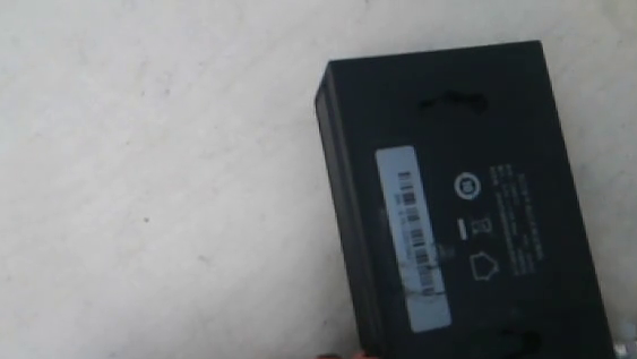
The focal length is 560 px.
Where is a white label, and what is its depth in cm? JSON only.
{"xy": [415, 248], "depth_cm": 11.8}
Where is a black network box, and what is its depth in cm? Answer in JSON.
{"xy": [473, 282], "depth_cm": 11.9}
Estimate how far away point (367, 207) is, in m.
0.117
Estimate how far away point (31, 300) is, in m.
0.125
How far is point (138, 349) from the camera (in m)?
0.128
